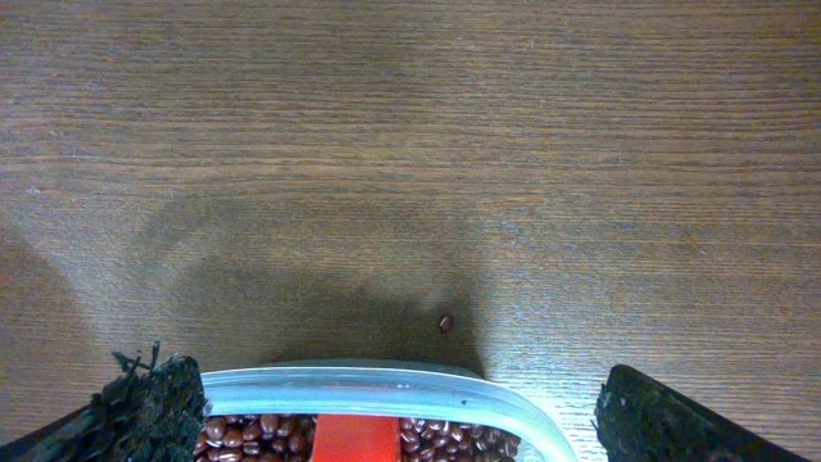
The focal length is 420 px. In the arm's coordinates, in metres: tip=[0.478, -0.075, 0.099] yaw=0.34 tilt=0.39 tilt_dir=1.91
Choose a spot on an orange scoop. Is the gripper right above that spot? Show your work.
Orange scoop: pixel (357, 438)
Where the gripper would land: (408, 293)
Error right in the picture ~ -0.018 m
Error up in the picture ~ -0.041 m
Picture right, in the arm's axes = (cos(yaw), sin(yaw)) = (cos(0.34), sin(0.34)) = (0.943, 0.333)
Picture up, in the arm's axes = (-sin(yaw), cos(yaw)) = (-0.333, 0.943)
Move = error right * picture right + error up * picture up = -0.018 * (0.943, 0.333) + (-0.041) * (-0.333, 0.943) = (-0.003, -0.045) m
Goal = tip + move = (0.478, -0.075) + (-0.003, -0.045) = (0.475, -0.120) m
Length of the move = sqrt((-0.003)**2 + (-0.045)**2) = 0.045 m
Lined up (within 0.02 m)? 0.045 >= 0.02, so no
